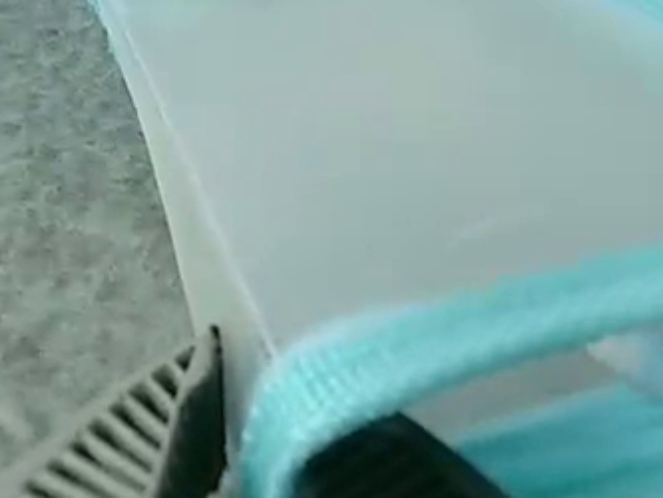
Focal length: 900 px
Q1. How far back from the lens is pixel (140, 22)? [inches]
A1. Approximately 9.7in

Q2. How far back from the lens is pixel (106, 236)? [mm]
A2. Approximately 229mm

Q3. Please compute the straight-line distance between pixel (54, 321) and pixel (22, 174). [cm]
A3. Approximately 4.8cm

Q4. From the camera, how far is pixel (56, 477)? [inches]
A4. Approximately 3.8in

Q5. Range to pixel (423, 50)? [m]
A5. Approximately 0.238m

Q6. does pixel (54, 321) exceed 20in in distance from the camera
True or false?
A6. False

